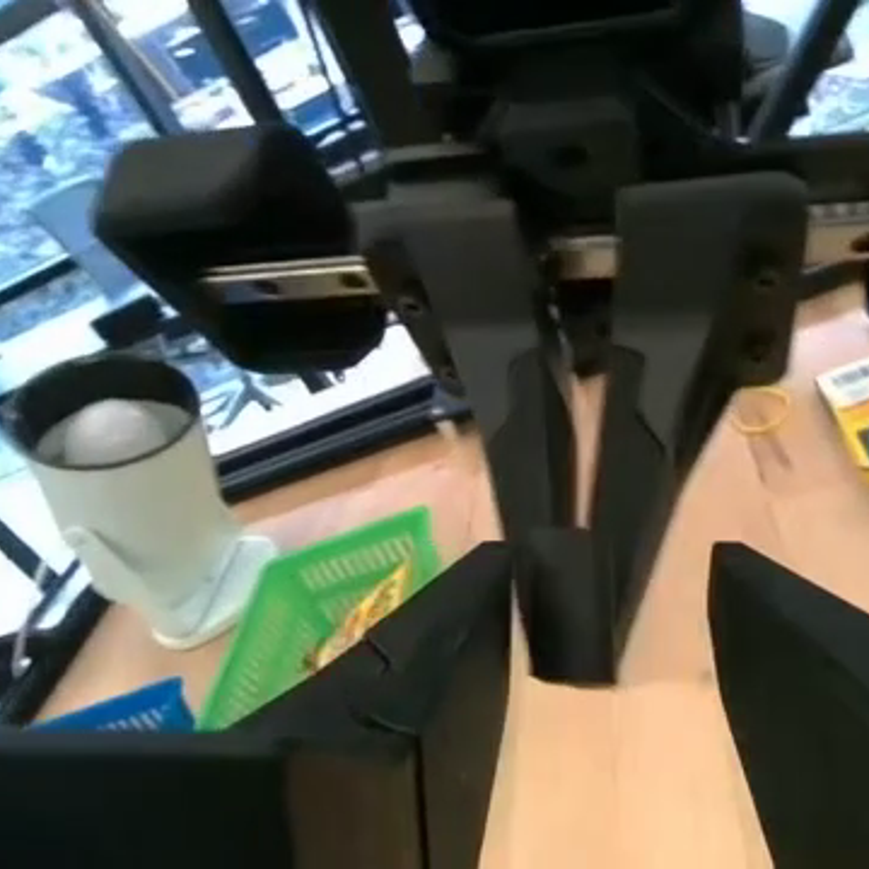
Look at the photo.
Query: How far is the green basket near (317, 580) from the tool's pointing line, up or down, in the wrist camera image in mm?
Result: 185 millimetres down.
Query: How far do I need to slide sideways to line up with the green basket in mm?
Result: Around 144 millimetres left.
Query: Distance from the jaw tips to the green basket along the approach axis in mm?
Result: About 320 millimetres.
